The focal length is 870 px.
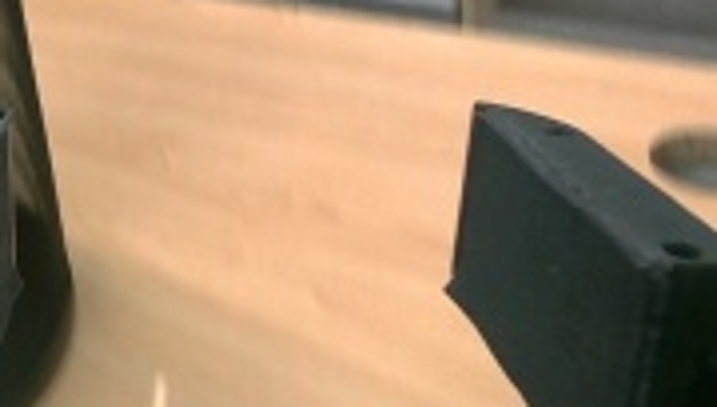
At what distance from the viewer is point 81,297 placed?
37.8 centimetres

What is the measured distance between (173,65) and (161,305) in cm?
21.5

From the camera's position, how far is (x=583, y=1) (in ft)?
6.08

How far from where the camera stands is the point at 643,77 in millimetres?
496

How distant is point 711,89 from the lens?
1.593 feet

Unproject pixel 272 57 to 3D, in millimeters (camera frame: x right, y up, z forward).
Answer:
(-54, 91, 541)

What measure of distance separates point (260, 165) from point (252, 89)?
76 millimetres

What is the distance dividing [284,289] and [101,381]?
0.285ft

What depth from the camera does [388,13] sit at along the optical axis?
1.80m

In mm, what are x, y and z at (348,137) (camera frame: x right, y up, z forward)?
(-7, 35, 468)

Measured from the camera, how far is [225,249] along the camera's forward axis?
1.314 ft

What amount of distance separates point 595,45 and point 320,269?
1.43 m

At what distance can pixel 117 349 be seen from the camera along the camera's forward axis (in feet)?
1.16

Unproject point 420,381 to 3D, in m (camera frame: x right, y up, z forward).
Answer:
(0.020, -0.064, 0.339)

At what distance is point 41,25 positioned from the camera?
1.971 feet

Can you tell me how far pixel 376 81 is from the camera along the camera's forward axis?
1.675 ft
